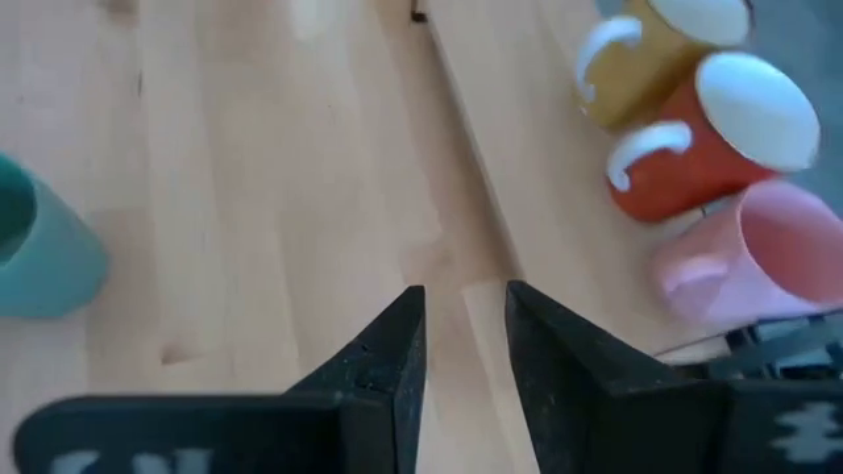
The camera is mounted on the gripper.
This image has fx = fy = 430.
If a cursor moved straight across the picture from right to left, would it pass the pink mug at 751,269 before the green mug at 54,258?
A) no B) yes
B
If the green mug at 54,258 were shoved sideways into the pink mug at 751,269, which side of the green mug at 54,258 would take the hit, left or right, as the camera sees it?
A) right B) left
A
